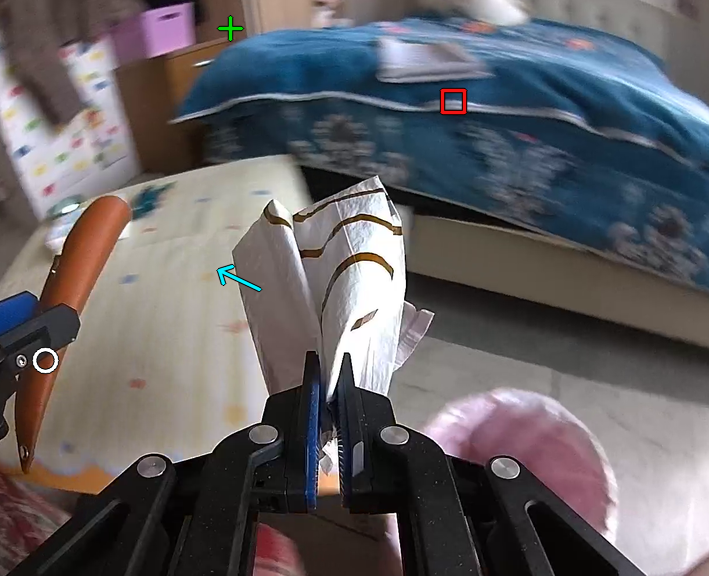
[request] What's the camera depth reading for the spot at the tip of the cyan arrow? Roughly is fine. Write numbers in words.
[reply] thirty-three centimetres
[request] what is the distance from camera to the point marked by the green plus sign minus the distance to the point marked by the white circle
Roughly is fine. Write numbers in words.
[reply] one hundred fourteen centimetres
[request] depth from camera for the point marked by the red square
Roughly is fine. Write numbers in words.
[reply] forty-four centimetres
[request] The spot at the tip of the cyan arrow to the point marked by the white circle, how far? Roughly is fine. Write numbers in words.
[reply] twenty-four centimetres
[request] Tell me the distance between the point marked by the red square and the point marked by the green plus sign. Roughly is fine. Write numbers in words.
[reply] one hundred thirty-nine centimetres
